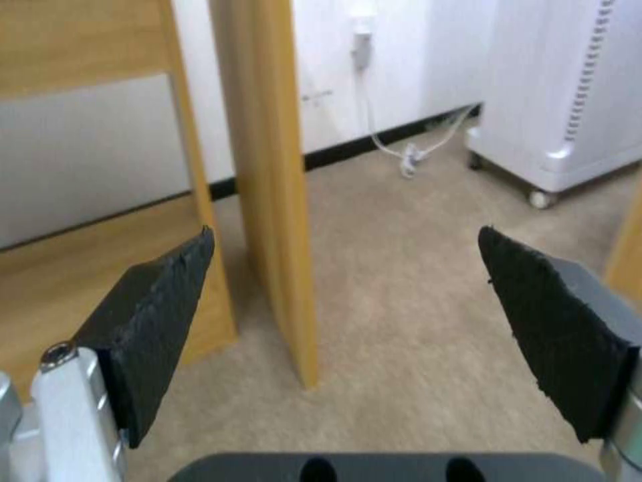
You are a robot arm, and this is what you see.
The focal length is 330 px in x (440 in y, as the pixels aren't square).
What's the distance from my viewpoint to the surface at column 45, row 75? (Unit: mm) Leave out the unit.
381
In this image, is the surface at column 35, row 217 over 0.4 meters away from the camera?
Yes.
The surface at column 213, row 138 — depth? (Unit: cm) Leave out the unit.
100.4
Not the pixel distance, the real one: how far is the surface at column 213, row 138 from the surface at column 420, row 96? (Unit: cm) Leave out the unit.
81.5
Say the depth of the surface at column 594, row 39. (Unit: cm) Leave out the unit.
69.3
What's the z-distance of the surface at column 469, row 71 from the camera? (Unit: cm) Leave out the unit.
138.0
